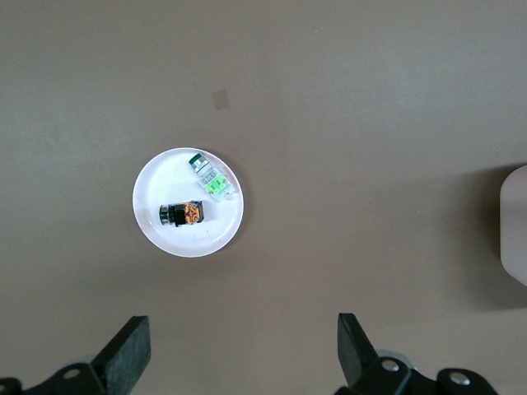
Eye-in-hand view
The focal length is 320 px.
> need to line up on the switch @ (183,214), how much each way
Answer in centimeters.
left 12.6, then up 0.9
> Along the approach vector, what's the offset from the TCP to the switch @ (183,214)? Answer in centimeters. Number only.
36.0
